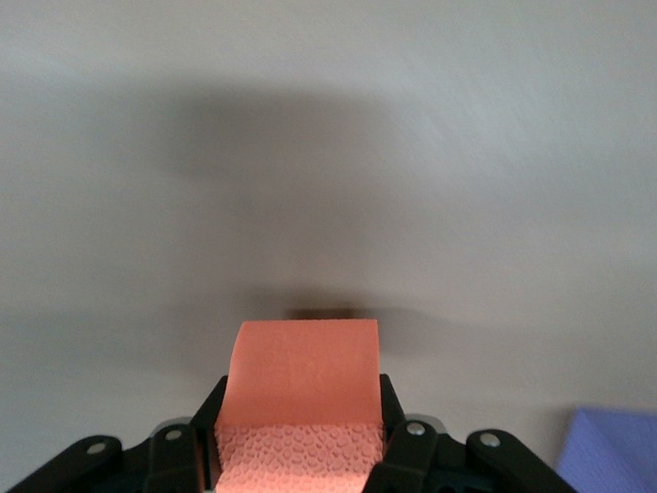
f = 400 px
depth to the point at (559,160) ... 0.169 m
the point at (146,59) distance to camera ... 0.161 m
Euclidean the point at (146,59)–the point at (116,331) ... 0.132 m
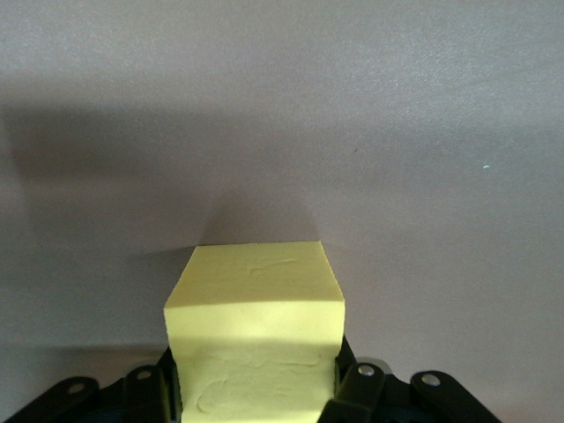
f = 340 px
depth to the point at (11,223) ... 0.163 m
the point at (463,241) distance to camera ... 0.174 m
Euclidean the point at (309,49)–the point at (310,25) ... 0.009 m
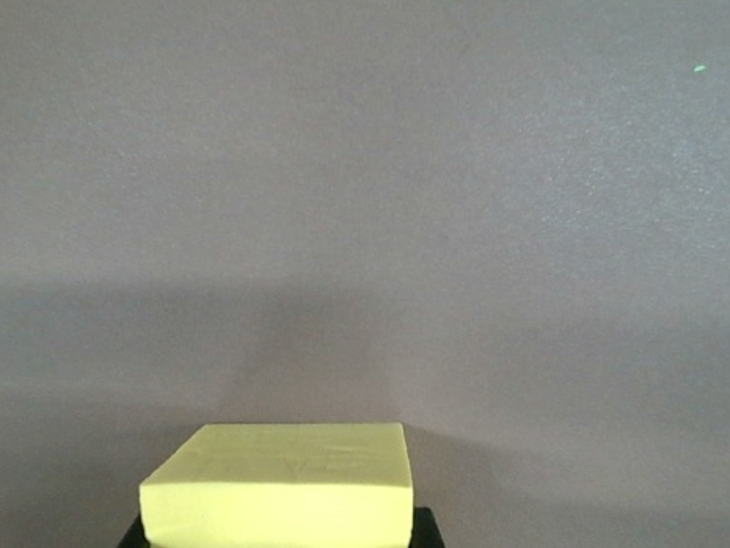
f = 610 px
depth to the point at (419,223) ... 0.182 m
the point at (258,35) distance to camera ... 0.181 m
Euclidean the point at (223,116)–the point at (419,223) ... 0.067 m
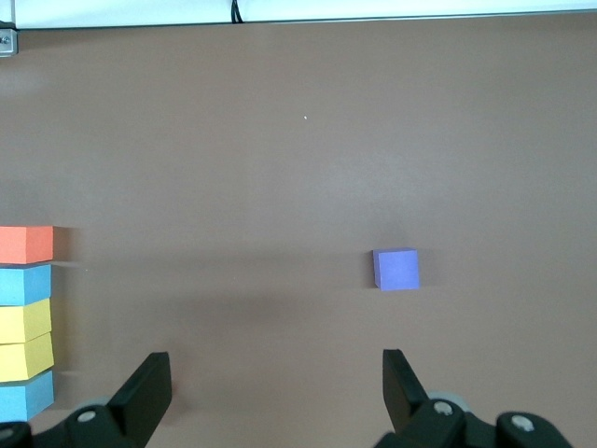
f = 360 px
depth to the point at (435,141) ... 0.604 m
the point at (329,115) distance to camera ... 0.610 m
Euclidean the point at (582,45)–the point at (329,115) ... 0.425 m
